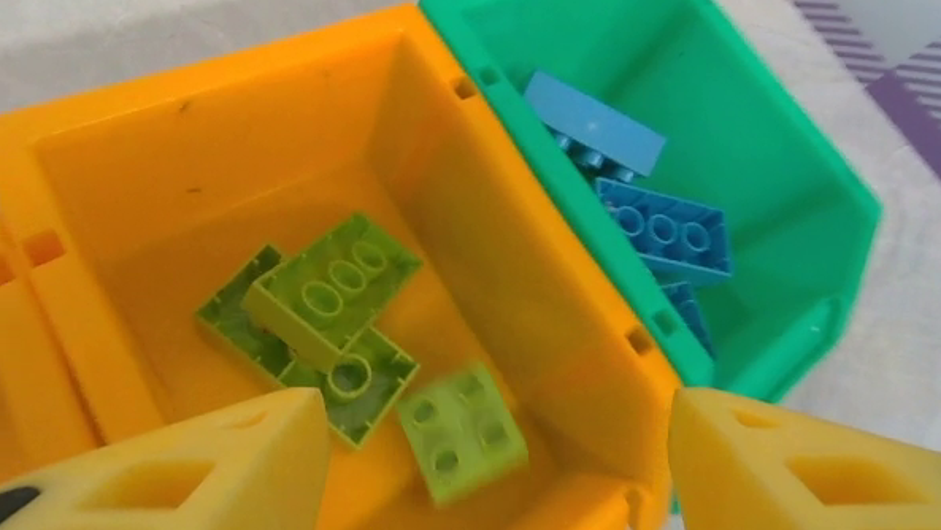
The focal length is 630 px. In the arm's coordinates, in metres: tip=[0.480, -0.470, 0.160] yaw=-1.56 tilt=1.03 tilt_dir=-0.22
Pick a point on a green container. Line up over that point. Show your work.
Green container: pixel (757, 153)
Spot straight below the gripper: (352, 491)
Error right in the image ≈ 0.140 m
Error up in the image ≈ 0.122 m
Image right, in the arm's axes = (cos(yaw), sin(yaw)) = (cos(-1.56), sin(-1.56)) = (0.011, -1.000)
Image up, in the arm's axes = (-sin(yaw), cos(yaw)) = (1.000, 0.011)
Move = error right × image right + error up × image up = 0.140 × (0.011, -1.000) + 0.122 × (1.000, 0.011) = (0.124, -0.139) m
Goal = tip + move = (0.480, -0.470) + (0.124, -0.139) = (0.604, -0.609) m
Distance to move = √(0.124² + (-0.139)²) = 0.186 m
Lined up to begin with (within 0.02 m)? 0.186 ≥ 0.02, so no
